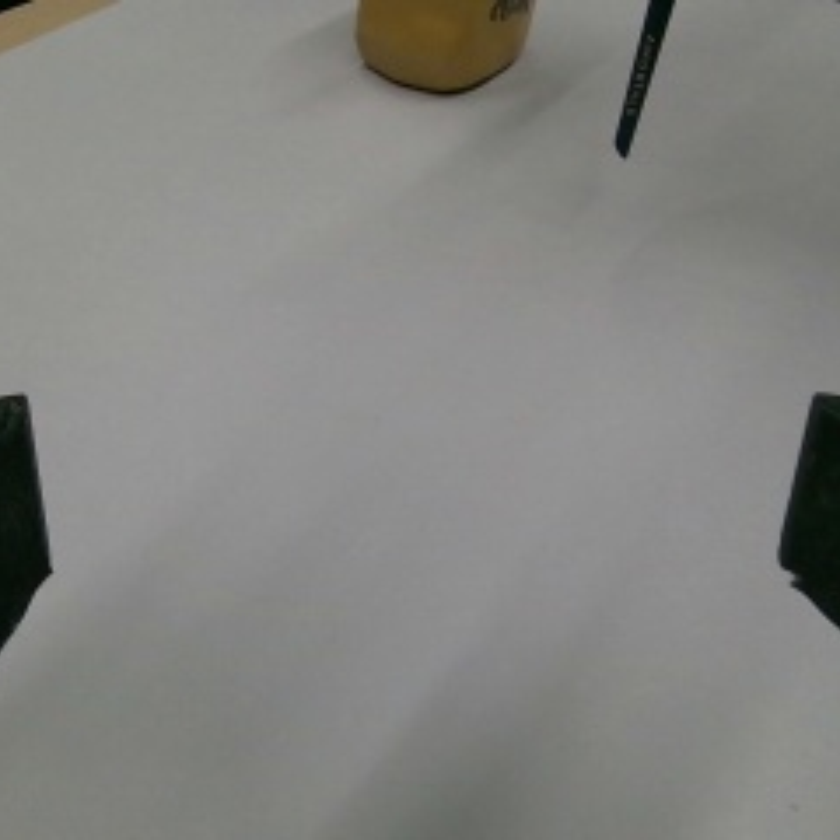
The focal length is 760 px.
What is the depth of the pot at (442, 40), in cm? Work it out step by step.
True span ~ 7.3 cm
Edges: (358, 47), (523, 47)
Span in pixels = 523 - 358 = 165 px
Depth = focal length * true span / span in pixels = 760 * 7.3 / 165 = 33.6 cm
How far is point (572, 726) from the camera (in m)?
0.158
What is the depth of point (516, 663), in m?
0.167
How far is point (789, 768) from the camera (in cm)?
15.3
